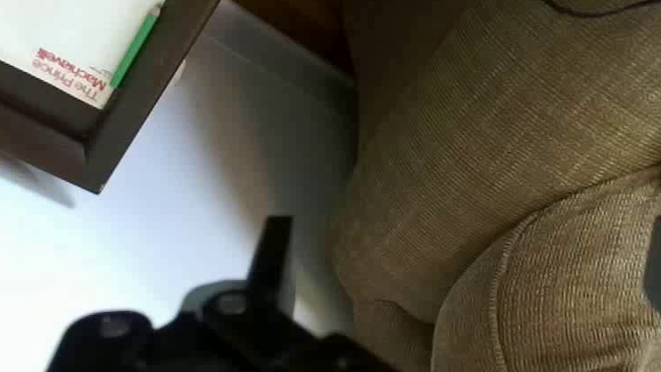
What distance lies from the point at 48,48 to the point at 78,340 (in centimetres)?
49.2

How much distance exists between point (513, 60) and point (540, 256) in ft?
0.556

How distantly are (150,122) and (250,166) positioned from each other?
0.446ft

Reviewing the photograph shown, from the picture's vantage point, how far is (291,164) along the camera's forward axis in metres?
0.904

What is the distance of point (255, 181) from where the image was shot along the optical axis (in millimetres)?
830

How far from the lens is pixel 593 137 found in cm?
54.3

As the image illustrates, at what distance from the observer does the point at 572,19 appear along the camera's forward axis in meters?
0.524

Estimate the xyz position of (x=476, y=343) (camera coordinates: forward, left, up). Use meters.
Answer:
(0.559, -0.125, -0.134)

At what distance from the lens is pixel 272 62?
1081 millimetres

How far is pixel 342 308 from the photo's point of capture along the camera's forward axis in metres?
0.759

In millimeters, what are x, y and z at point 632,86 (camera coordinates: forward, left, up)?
(520, -244, 81)

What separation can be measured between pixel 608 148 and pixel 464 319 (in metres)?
0.192

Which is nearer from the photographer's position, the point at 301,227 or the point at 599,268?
the point at 599,268

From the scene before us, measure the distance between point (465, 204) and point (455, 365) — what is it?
0.143 m

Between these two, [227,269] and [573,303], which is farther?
[227,269]

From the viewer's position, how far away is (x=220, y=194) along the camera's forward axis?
77.0 cm

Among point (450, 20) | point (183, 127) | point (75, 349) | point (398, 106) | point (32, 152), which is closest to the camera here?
point (75, 349)

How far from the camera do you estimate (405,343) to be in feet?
2.226

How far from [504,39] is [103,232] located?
0.412 m

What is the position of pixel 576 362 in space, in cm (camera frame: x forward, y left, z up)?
(51.6, -19.4, -13.9)

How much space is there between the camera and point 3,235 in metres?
0.569

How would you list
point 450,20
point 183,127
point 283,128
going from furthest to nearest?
point 283,128, point 183,127, point 450,20

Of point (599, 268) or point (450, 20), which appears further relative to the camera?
point (450, 20)
